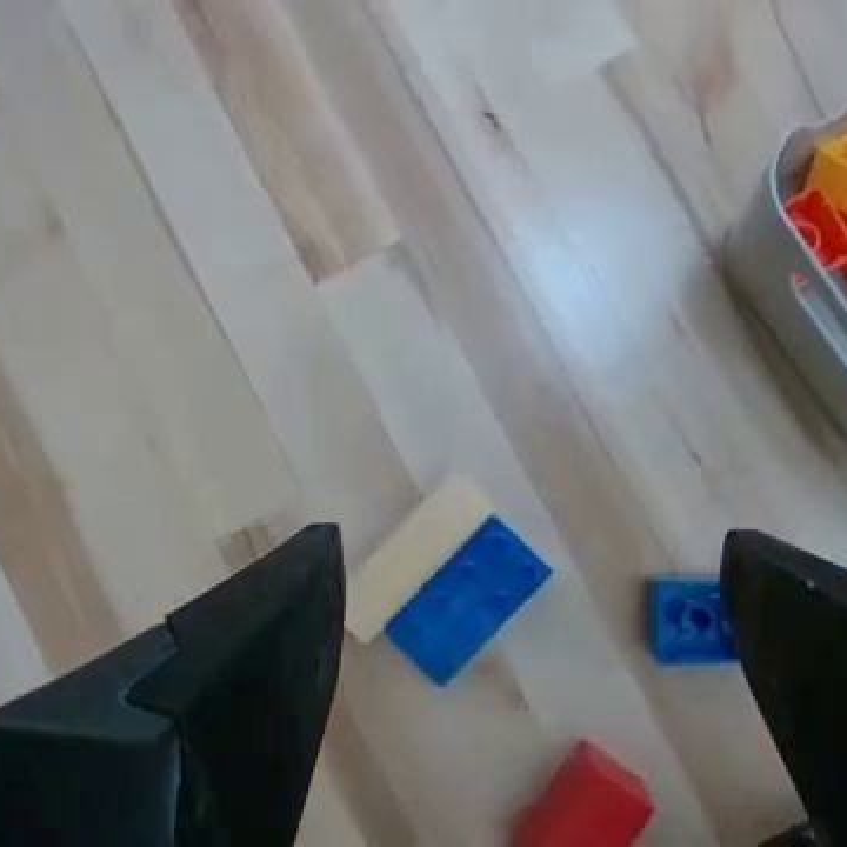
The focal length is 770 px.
wrist frame vert delta from the gripper axis to the red block at (579, 796) = Down: 17.5 cm.
fingertip approach offset of the red block at (579, 796) = 12.5 cm.
gripper move toward the blue-and-tan bar = Left: 1.6 cm / down: 10.8 cm / forward: 16.6 cm.
tool tip to the small blue block at (692, 617) = 21.4 cm.
the red block at (579, 796) horizontal offset from tool tip = Right: 3.2 cm.
